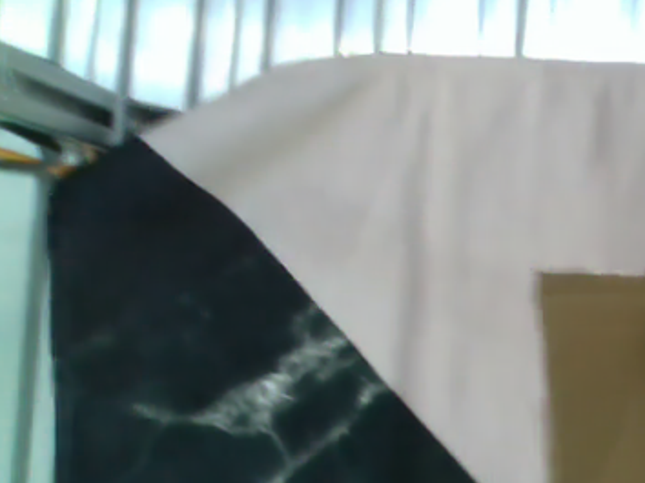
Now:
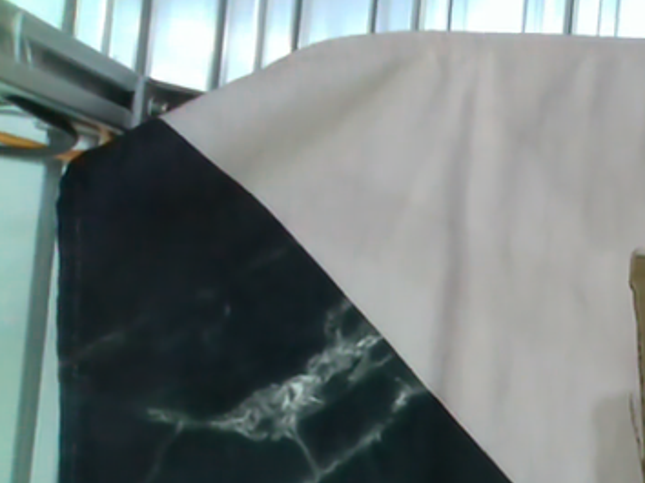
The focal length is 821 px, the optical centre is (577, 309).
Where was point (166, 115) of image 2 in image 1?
[146, 135]
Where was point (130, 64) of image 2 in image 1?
[111, 85]
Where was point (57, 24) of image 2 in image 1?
[43, 51]
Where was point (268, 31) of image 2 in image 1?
[242, 56]
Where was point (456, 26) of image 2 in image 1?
[416, 50]
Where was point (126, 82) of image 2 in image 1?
[106, 104]
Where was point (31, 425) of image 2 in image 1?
[27, 420]
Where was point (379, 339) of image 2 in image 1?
[345, 341]
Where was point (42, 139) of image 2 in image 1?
[33, 153]
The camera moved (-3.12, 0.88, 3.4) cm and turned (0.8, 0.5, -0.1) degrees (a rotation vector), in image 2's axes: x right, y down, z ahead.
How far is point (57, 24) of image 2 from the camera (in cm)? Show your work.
Match in image 1: (43, 51)
Lens distortion: small
With the camera's turn undone = (43, 51) rotated by (-0.8, -0.5, 0.1) degrees = (36, 61)
Shift in y = 61 - 24 = 37 px
Pixels from centre = 61 - 309 = -248 px
Depth = (focal length × move down - pixels from centre × move ahead) / shift = (821 × 0.88 - (-248) × 3.4) / 37 = (722.48 - (-843.2)) / 37 = 1565.68 / 37 = 42.3 cm
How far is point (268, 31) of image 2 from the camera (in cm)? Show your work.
Match in image 1: (242, 56)
Lens distortion: small
With the camera's turn undone = (242, 56) rotated by (-0.8, -0.5, 0.1) degrees = (235, 67)
Shift in y = 67 - 31 = 36 px
Pixels from centre = 67 - 309 = -242 px
Depth = (focal length × move down - pixels from centre × move ahead) / shift = (821 × 0.88 - (-242) × 3.4) / 36 = (722.48 - (-822.8)) / 36 = 1545.28 / 36 = 42.9 cm
